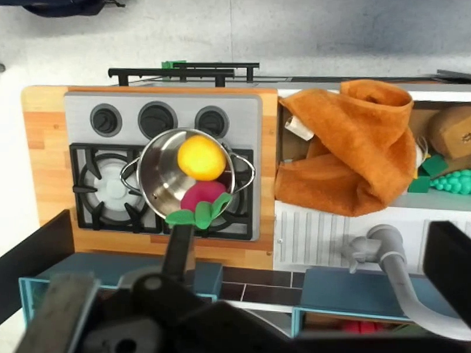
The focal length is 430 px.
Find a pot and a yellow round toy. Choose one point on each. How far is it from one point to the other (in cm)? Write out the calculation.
Pot: pixel (161, 173), depth ≈ 58.6 cm
Yellow round toy: pixel (202, 158), depth ≈ 53.3 cm
Offset across the image ≈ 6.3 cm
Depth offset = 58.6 - 53.3 = 5.3 cm
Straight-line distance = √(offset across the image² + depth offset²) = √(6.3² + 5.3²) = 8.2 cm
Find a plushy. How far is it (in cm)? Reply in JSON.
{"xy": [202, 195], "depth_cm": 54.9}
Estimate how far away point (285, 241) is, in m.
0.640
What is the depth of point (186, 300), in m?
0.106
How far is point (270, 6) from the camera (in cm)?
111.2
